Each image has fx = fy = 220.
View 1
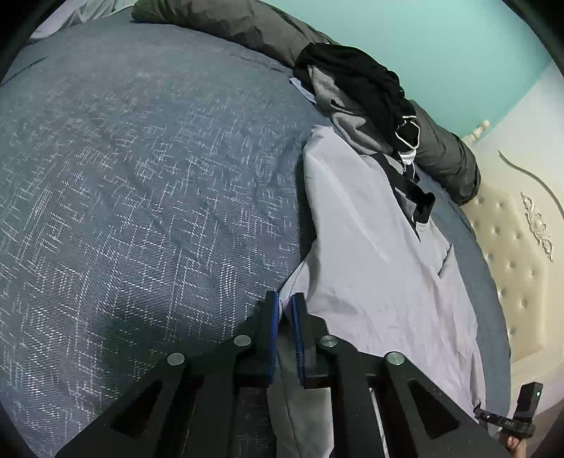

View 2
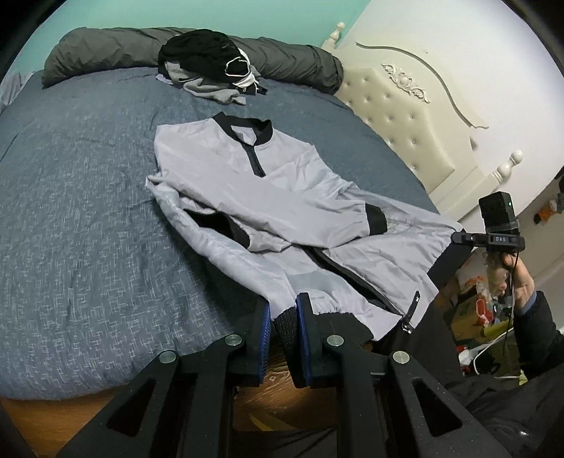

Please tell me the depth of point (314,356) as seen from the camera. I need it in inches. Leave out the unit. 2.9
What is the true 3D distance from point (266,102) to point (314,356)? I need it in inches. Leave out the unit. 37.4
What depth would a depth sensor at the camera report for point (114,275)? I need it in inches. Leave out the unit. 9.8
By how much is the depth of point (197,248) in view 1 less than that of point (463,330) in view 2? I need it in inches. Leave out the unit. 34.1
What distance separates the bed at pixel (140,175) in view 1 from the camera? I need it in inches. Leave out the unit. 4.7
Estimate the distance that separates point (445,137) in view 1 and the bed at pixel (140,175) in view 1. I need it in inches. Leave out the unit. 45.7
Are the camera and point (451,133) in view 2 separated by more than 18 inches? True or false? true
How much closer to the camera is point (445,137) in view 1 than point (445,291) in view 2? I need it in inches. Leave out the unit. 28.7
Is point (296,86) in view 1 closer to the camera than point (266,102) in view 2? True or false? true
